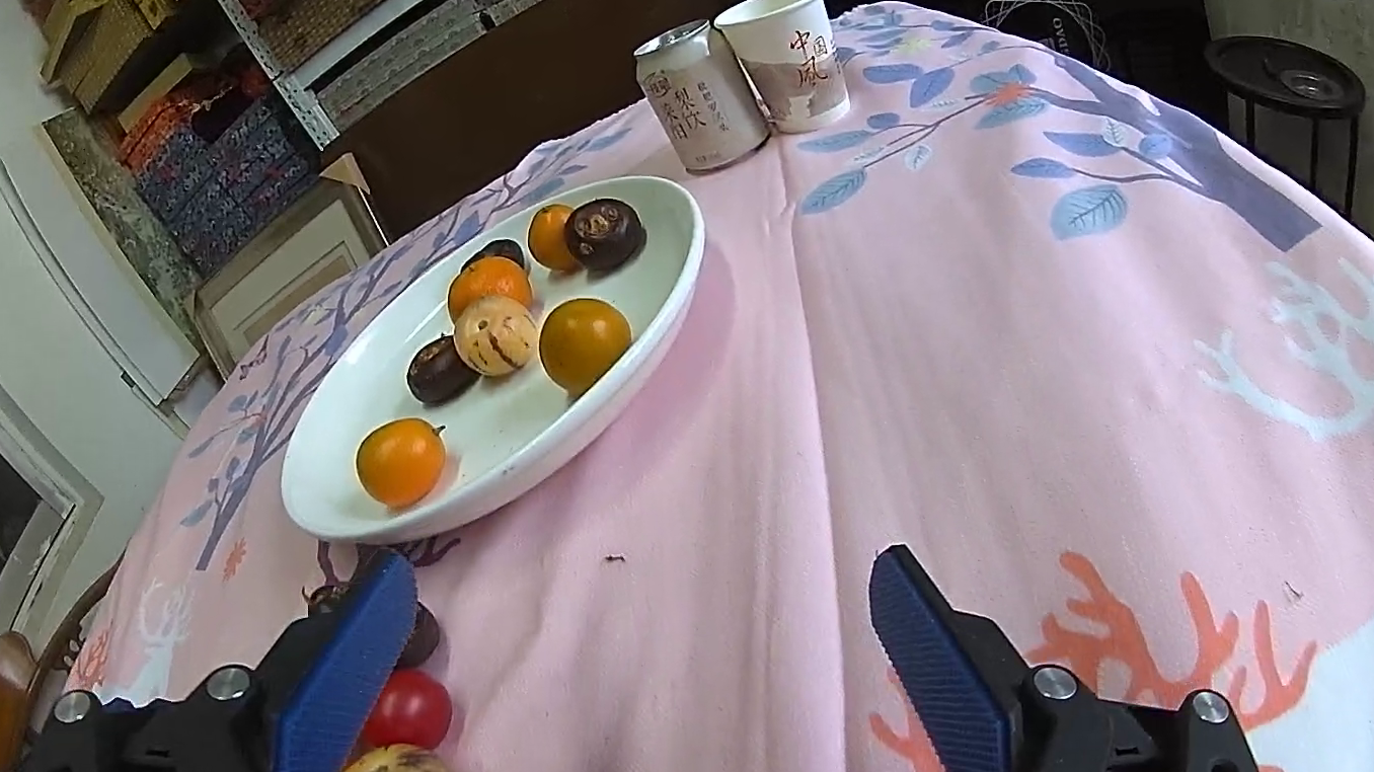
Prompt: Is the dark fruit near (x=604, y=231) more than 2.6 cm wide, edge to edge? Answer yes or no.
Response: Yes

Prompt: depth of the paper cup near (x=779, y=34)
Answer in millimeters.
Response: 317

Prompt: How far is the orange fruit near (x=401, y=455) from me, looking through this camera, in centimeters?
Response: 24.9

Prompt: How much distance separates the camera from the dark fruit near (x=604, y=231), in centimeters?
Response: 32.2

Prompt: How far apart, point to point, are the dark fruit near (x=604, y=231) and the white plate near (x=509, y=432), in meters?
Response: 0.120

